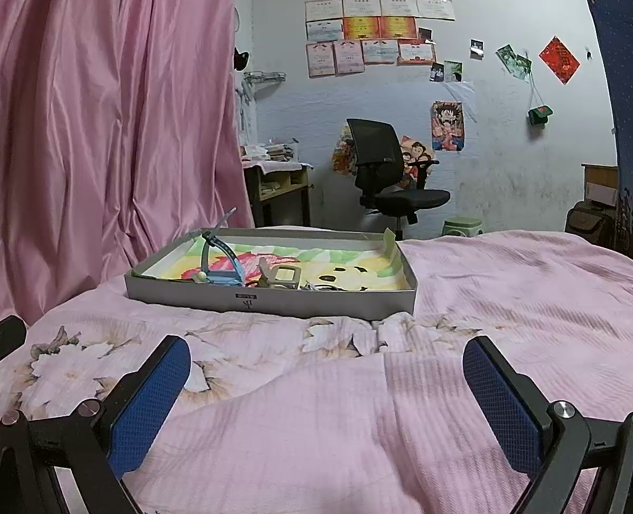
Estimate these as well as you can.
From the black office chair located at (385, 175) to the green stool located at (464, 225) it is 64 centimetres.
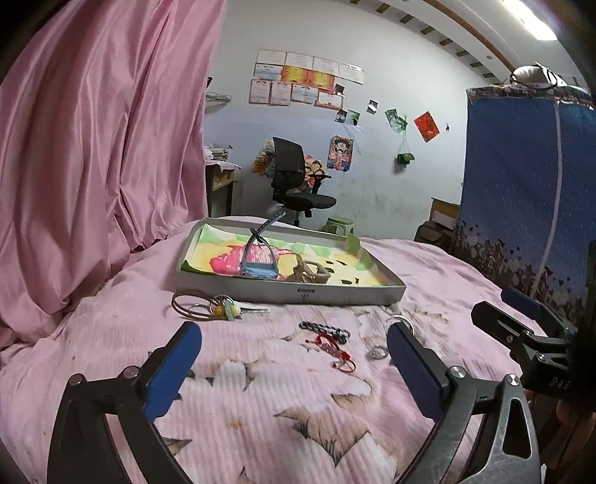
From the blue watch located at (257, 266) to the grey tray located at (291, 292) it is 8 centimetres.
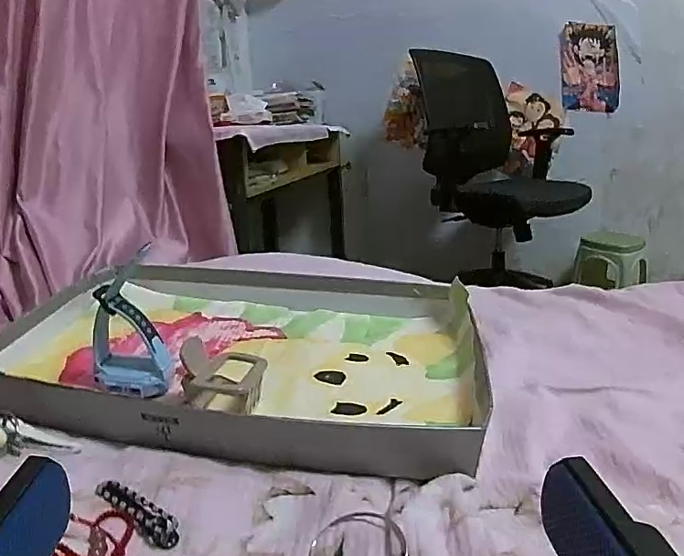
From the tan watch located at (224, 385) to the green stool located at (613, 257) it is 193 centimetres.
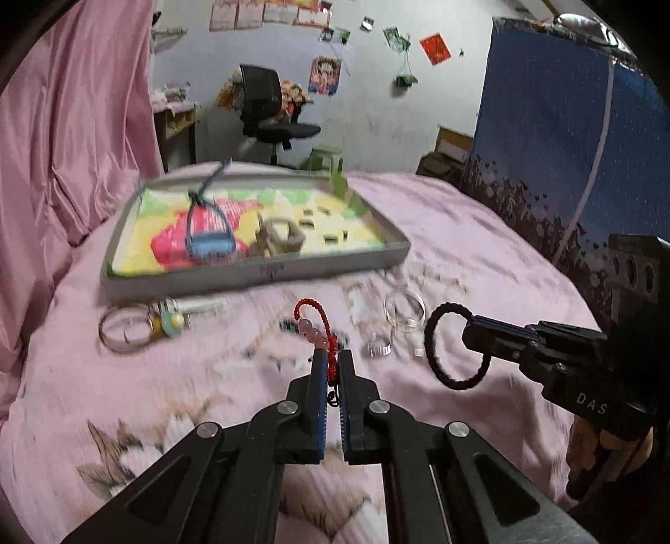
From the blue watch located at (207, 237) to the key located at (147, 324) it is 12 centimetres.
